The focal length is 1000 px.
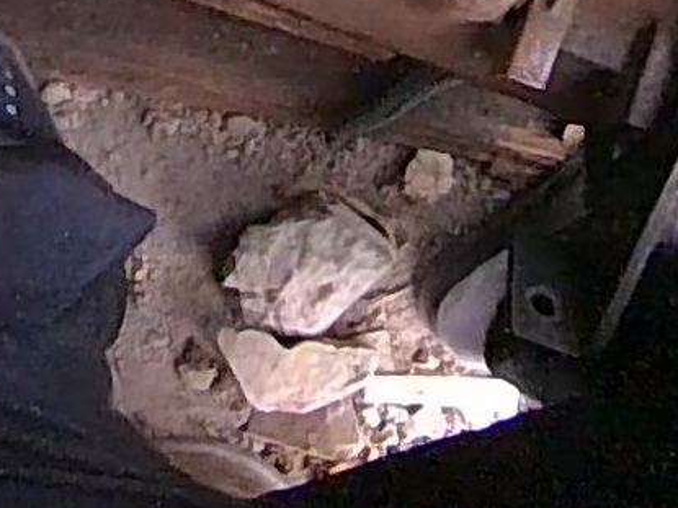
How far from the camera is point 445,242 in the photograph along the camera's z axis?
775 mm

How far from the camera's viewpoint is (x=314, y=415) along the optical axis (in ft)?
2.554

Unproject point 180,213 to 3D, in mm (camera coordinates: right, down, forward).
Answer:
(-118, -30, 738)

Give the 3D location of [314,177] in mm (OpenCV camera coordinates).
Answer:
(-19, -58, 751)

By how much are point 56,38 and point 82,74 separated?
0.031 meters

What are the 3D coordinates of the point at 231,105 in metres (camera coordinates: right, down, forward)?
(-0.079, -0.108, 0.722)

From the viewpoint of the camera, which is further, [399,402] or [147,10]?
[399,402]

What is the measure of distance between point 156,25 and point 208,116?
0.077m

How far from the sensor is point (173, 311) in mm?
758

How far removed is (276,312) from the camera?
2.439 ft

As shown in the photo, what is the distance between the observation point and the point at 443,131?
29.26 inches

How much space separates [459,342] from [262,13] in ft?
0.908

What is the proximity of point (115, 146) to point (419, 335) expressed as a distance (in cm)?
27.8

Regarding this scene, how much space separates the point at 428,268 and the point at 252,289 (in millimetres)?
141

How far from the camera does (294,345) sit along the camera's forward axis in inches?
29.64

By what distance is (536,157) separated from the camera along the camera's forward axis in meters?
0.754

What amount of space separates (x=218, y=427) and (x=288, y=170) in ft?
0.673

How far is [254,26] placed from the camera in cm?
69.5

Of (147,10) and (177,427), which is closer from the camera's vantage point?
(147,10)

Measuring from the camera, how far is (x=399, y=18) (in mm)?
544
